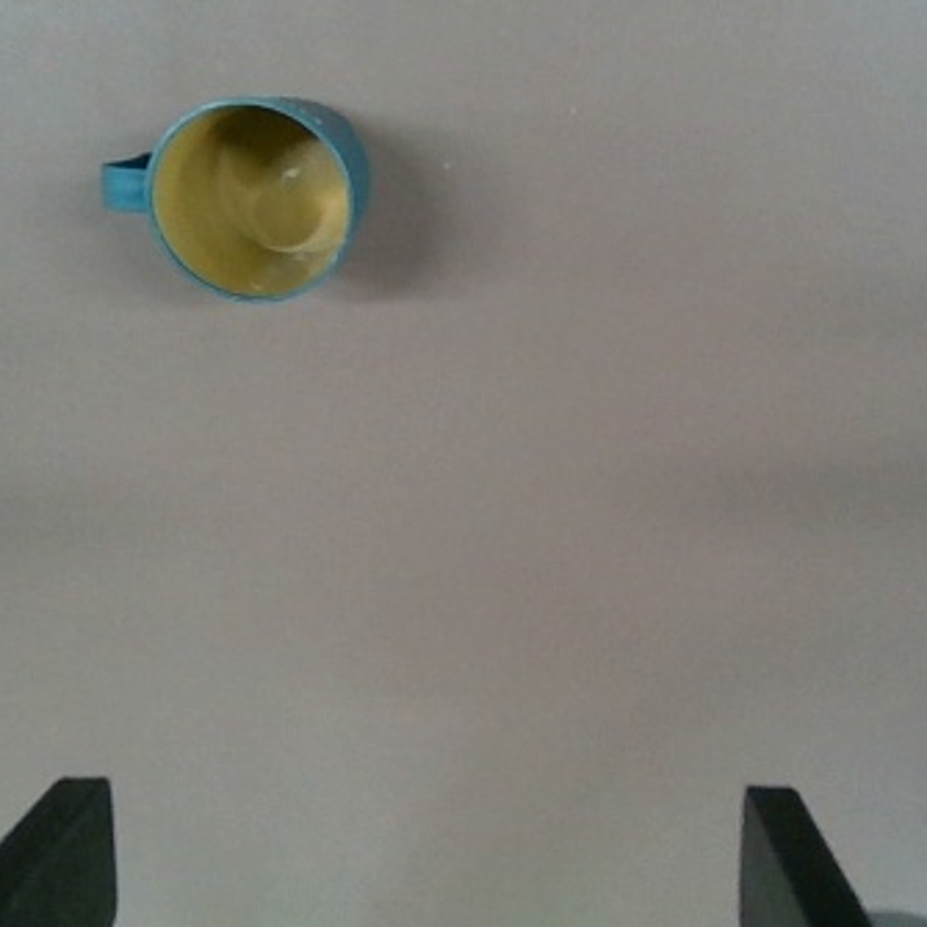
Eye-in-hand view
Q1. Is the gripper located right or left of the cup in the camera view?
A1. Right

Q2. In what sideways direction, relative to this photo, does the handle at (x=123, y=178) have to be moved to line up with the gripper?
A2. Right

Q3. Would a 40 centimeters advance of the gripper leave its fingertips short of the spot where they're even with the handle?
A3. No

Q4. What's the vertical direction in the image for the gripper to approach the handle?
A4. Up

